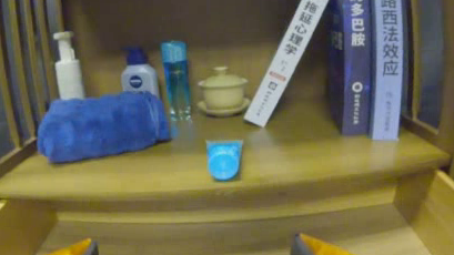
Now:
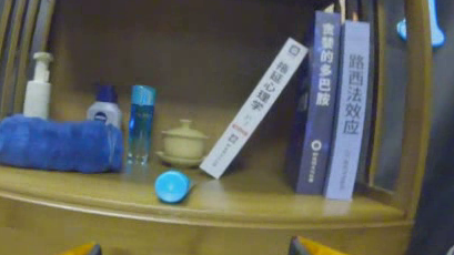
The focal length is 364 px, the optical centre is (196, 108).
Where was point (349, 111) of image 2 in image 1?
[386, 52]
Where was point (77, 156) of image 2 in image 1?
[124, 139]
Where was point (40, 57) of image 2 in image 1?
[60, 36]
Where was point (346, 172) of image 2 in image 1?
[390, 113]
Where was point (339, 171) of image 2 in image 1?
[382, 112]
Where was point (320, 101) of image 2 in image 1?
[355, 42]
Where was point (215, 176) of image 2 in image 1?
[261, 125]
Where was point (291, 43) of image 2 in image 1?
out of view
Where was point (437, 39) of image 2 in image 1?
out of view
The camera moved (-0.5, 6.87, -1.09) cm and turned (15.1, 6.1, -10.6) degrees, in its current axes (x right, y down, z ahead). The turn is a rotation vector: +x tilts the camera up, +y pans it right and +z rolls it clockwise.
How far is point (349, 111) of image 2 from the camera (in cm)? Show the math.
Match in image 1: (386, 52)
Lens distortion: too large to triangulate
Depth by eye ≈ 42.8 cm
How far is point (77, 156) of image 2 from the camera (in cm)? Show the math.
Match in image 1: (124, 139)
Lens distortion: too large to triangulate
Depth by eye ≈ 44.0 cm
